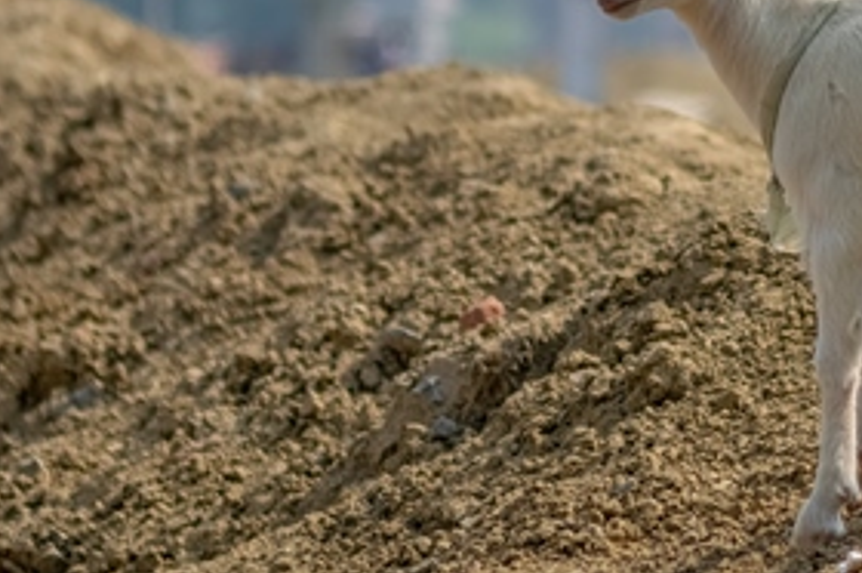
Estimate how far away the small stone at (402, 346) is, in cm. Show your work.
Edges: (381, 333), (421, 350)
Physical size ≈ 15.2 cm
Apparent size = √((421 − 381)² + (350 − 333)²) = 43 px
Focal length ≈ 3260 px
Depth = focal length × physical size ÷ apparent size = 3260 × 15.2 ÷ 43 = 1152.4 cm
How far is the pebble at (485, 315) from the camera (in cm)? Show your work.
Edges: (459, 318), (505, 308)
Physical size ≈ 16.2 cm
Apparent size = √((505 − 459)² + (318 − 308)²) = 47 px
Depth = focal length × physical size ÷ apparent size = 3260 × 16.2 ÷ 47 = 1123.7 cm
